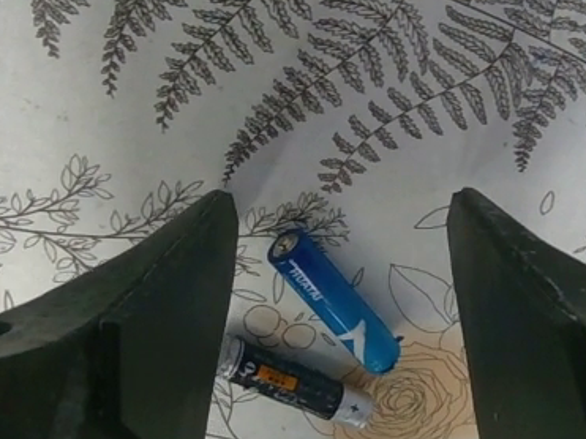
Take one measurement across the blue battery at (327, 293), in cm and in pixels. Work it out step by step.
Actual span ~ 4.2 cm
Endpoints: (279, 237), (391, 368)
Span in the image = sqrt((391 - 279)**2 + (368 - 237)**2) = 172 px
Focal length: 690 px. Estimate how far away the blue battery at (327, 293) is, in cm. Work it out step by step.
Distance = focal length * actual span / span in the image = 690 * 4.2 / 172 = 16.8 cm
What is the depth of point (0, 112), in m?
0.135
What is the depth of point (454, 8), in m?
0.141
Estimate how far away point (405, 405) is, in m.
0.182
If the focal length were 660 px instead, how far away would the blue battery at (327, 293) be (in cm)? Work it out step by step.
Distance = focal length * actual span / span in the image = 660 * 4.2 / 172 = 16.1 cm
